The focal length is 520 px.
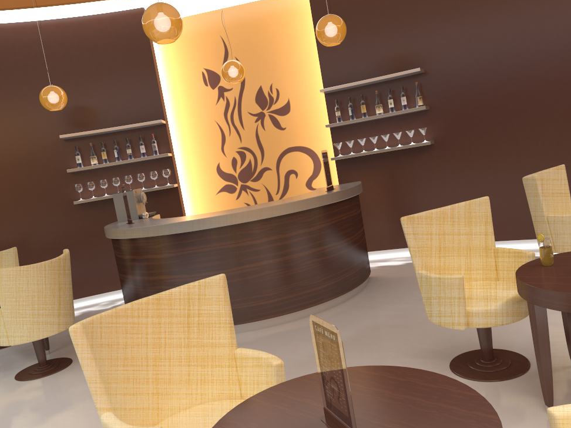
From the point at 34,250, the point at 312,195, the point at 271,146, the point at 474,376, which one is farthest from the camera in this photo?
the point at 271,146

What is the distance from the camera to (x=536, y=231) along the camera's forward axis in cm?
446

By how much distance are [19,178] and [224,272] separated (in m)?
3.75

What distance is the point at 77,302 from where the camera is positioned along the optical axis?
7.20 m

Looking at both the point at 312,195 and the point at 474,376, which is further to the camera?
the point at 312,195

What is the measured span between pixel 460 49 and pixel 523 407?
14.8ft

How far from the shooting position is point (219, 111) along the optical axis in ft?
25.5

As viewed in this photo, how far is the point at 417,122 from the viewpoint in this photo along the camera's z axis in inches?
253

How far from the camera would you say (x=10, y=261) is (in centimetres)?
607

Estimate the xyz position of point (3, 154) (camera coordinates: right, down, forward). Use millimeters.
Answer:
(-3625, -764, 6740)

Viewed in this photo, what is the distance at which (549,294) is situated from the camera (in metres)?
2.42

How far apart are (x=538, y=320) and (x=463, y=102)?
4.13 m

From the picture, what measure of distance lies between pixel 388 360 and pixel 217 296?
172cm

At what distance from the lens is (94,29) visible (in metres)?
6.94

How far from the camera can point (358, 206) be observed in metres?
5.61

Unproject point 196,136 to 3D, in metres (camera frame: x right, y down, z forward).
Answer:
(-1.34, -1.17, 7.88)

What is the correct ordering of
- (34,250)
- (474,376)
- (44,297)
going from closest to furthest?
(474,376) → (44,297) → (34,250)

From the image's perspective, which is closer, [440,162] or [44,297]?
[44,297]

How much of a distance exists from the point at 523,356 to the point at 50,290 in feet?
12.1

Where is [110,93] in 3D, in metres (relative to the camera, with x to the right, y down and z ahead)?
(-2.35, -1.63, 7.03)

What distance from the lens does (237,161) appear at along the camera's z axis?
7832 millimetres

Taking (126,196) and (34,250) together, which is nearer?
(126,196)

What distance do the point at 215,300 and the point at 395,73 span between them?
4.64 metres
